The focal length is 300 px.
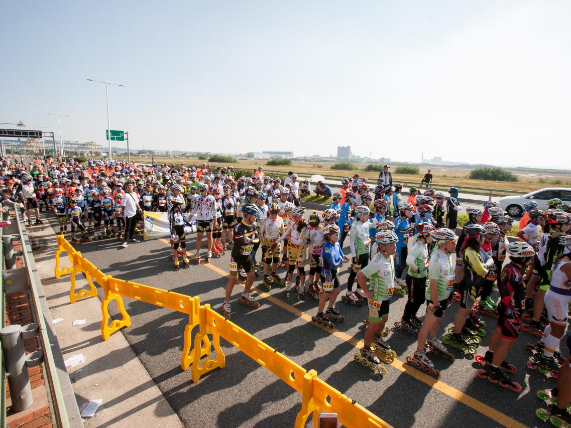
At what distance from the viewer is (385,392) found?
418cm

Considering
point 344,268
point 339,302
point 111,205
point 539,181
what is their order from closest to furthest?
point 339,302 → point 344,268 → point 111,205 → point 539,181

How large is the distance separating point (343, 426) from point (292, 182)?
1194 centimetres

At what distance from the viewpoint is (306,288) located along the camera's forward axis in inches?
296

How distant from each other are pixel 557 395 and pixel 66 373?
6375 millimetres

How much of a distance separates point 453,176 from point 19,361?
6997cm

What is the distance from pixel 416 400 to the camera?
13.3 ft

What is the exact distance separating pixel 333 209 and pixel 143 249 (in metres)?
7.22

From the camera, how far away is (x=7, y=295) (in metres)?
7.10

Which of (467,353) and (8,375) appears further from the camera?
(467,353)

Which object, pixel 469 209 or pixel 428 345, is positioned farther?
pixel 469 209

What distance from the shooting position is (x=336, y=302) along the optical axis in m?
6.77

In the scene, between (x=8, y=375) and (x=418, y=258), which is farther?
(x=418, y=258)

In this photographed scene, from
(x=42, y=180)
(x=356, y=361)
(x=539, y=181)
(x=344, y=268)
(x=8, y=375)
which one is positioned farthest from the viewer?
(x=539, y=181)

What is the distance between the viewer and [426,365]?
14.9 feet

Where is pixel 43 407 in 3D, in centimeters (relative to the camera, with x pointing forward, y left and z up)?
(388, 312, -251)

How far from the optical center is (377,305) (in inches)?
179

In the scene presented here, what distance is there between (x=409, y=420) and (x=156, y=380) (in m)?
3.50

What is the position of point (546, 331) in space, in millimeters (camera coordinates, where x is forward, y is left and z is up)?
(4842, -4227, -1917)

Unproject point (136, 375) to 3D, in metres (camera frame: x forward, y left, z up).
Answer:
(4.46, 2.22, -2.40)

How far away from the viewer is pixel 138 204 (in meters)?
10.9

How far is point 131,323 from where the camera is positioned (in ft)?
19.0

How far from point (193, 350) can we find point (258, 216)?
4.62 m
